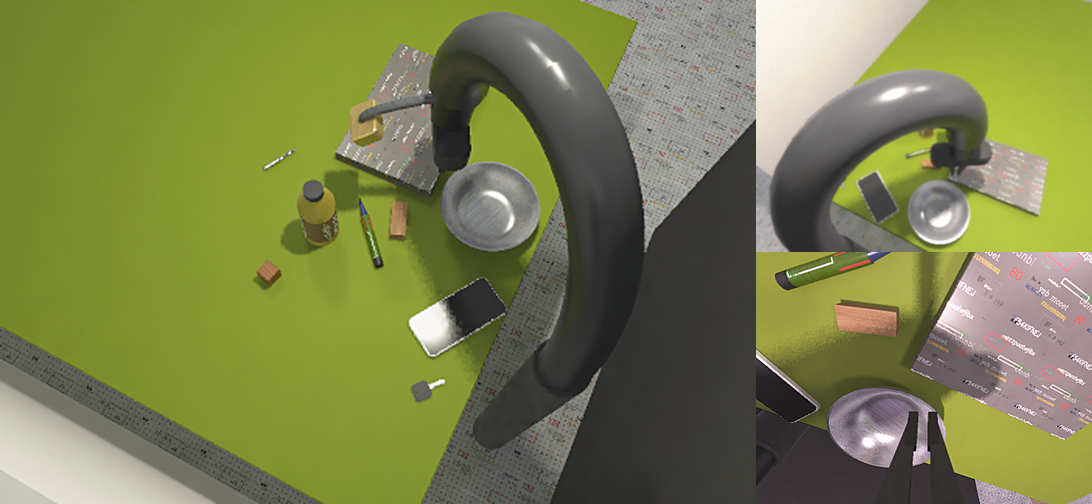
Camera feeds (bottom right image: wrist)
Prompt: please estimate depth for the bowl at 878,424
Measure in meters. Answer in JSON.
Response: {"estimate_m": 0.263}

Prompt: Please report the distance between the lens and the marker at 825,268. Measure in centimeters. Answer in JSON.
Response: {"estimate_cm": 14.4}

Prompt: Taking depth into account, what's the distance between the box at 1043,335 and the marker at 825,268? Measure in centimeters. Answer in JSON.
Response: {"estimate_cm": 21.3}

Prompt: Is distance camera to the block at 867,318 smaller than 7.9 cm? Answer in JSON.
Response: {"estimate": false}

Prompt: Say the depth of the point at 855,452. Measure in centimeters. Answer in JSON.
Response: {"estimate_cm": 25.2}

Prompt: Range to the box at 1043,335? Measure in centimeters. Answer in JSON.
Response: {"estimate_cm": 15.9}

